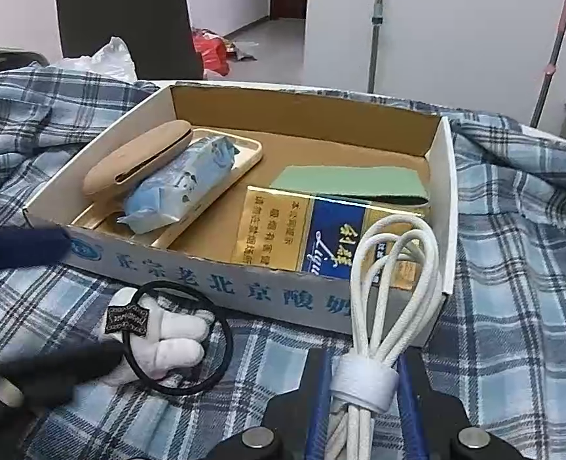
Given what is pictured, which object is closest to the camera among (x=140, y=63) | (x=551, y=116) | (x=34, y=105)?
(x=34, y=105)

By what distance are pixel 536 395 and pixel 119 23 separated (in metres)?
1.14

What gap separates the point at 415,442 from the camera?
0.07 metres

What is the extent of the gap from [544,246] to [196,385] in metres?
0.24

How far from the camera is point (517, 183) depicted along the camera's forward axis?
0.887 feet

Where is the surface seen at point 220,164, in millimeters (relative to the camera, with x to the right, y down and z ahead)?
(-41, -41, 254)

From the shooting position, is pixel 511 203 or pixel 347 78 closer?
pixel 511 203

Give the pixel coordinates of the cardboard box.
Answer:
(255,289)

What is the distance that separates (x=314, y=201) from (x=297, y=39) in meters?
3.46

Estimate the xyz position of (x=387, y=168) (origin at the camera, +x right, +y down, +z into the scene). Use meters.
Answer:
(0.073, -0.044, 0.277)

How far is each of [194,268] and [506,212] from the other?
210 millimetres

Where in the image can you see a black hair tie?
(164,338)

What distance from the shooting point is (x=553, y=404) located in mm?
149

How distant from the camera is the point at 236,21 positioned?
10.778ft

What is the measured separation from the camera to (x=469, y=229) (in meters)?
0.25

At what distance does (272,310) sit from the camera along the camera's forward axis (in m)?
0.19

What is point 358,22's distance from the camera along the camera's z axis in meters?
1.21

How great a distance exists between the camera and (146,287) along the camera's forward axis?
0.672 ft

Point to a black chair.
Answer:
[124,10]

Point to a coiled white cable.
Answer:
[386,305]

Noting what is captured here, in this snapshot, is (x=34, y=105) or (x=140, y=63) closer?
(x=34, y=105)
